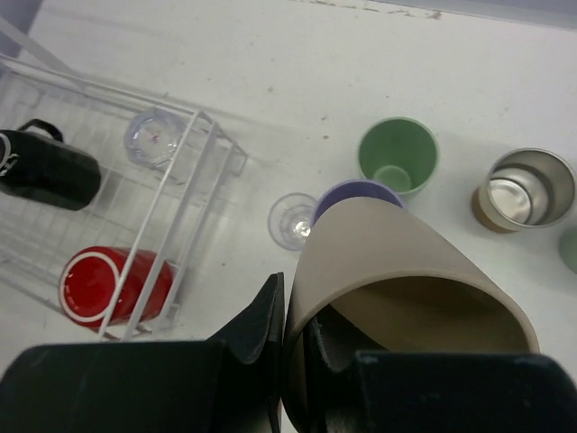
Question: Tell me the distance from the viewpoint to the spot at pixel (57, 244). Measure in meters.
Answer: Roughly 0.526 m

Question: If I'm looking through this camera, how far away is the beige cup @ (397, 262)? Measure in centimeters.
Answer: Roughly 9.4 cm

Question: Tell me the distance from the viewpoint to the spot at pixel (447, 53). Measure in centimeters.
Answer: Roughly 45.1 cm

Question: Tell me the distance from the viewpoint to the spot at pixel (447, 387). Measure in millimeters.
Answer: Roughly 31 mm

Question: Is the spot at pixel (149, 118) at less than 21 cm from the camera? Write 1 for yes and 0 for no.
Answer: 0

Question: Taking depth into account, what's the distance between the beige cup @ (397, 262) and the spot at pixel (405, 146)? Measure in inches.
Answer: Roughly 12.4 in

